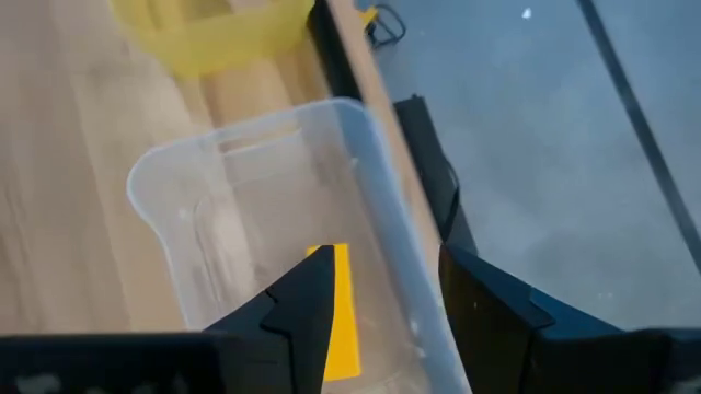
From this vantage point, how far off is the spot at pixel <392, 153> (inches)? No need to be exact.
11
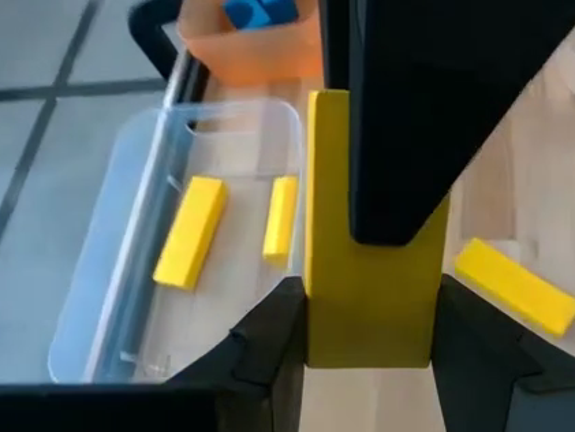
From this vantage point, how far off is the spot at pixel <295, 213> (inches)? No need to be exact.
13
